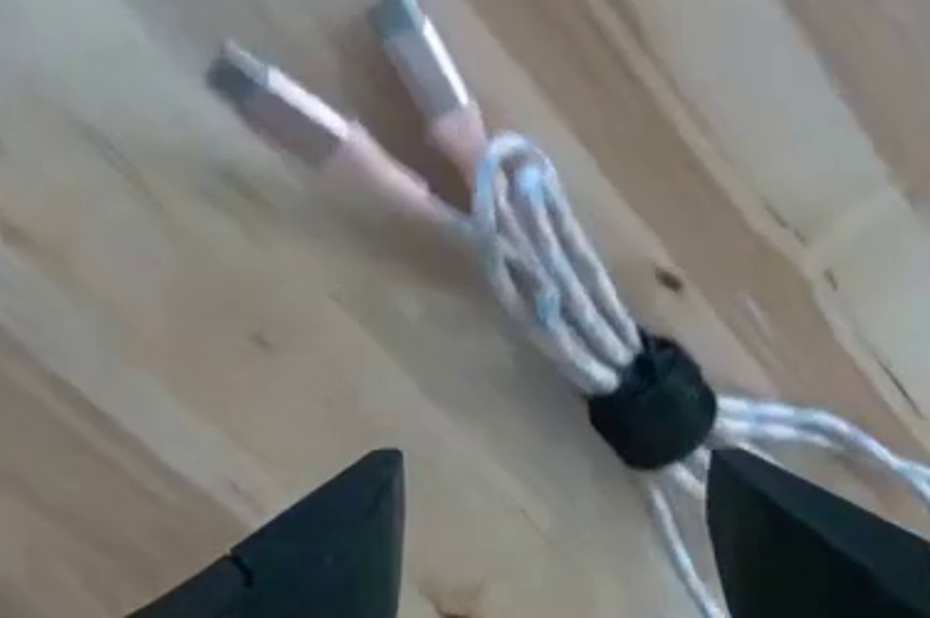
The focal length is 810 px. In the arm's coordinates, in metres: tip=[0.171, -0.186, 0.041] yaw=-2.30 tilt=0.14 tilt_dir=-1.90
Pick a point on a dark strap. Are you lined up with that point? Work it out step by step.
Dark strap: pixel (656, 414)
Going straight down, the gripper lands at: (510, 348)
Error right in the image ≈ 0.024 m
Error up in the image ≈ -0.008 m
Image right, in the arm's axes = (cos(yaw), sin(yaw)) = (cos(-2.30), sin(-2.30)) = (-0.666, -0.746)
Image up, in the arm's axes = (-sin(yaw), cos(yaw)) = (0.746, -0.666)
Move = error right · image right + error up · image up = 0.024 · (-0.666, -0.746) + (-0.008) · (0.746, -0.666) = (-0.022, -0.013) m
New position = tip + move = (0.171, -0.186) + (-0.022, -0.013) = (0.149, -0.199) m
Length of the move = √((-0.022)² + (-0.013)²) = 0.026 m
Lined up (within 0.02 m)? 0.026 ≥ 0.02, so no
